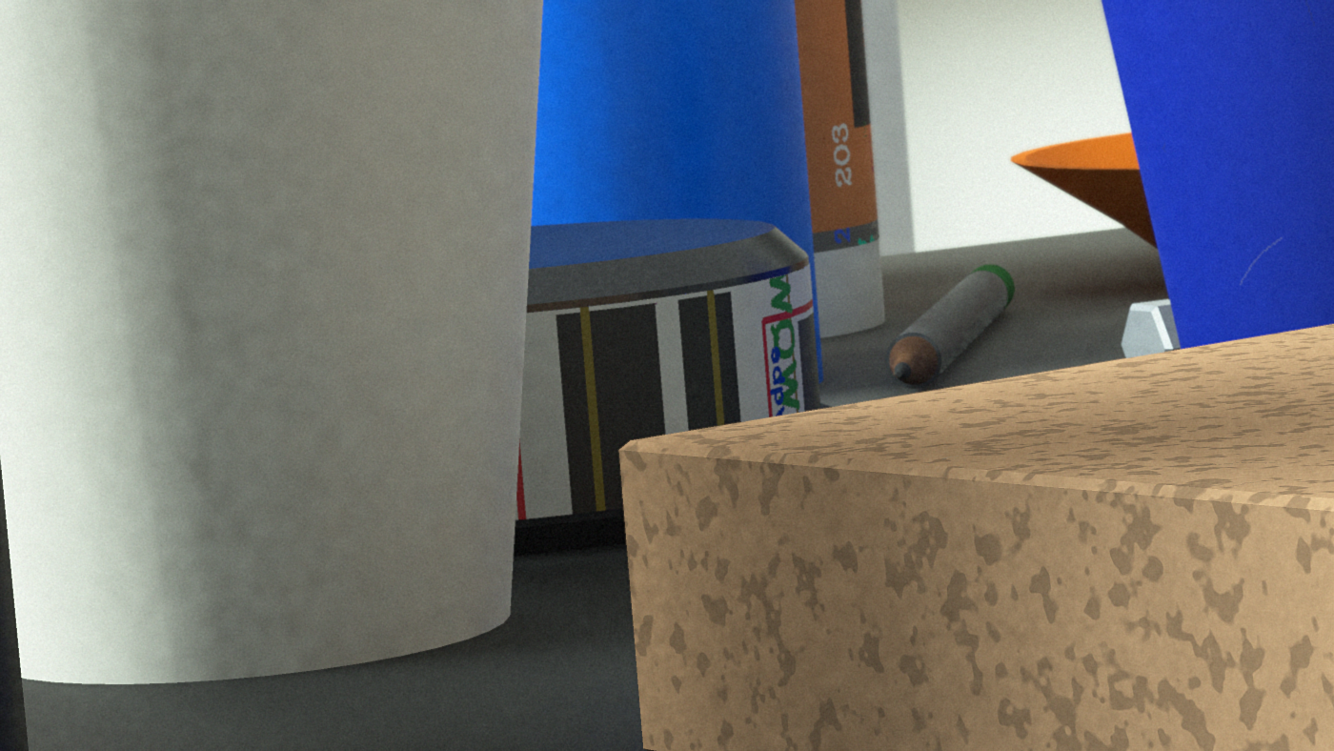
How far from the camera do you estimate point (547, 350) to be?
1.807 ft

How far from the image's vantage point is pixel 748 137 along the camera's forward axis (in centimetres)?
70.3

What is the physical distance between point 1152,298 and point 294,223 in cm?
37.4

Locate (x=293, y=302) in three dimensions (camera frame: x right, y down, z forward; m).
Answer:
(-0.039, -0.008, 0.474)

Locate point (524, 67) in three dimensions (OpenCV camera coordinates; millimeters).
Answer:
(-15, -34, 494)

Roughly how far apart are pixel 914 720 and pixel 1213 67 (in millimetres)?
229

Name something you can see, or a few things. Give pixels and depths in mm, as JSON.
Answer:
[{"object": "pen", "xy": [949, 327], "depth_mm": 728}]

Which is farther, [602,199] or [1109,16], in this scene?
[602,199]

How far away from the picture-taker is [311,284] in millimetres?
474

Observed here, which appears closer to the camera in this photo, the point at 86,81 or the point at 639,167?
the point at 86,81

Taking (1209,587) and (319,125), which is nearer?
(1209,587)

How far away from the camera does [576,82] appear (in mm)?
691

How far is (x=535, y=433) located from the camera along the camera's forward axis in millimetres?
551

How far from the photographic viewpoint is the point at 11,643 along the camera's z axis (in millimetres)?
384

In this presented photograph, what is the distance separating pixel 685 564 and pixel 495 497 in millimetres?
90

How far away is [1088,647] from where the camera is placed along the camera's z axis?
1.201 ft

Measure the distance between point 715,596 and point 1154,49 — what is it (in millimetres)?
218

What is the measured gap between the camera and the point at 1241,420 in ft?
1.292
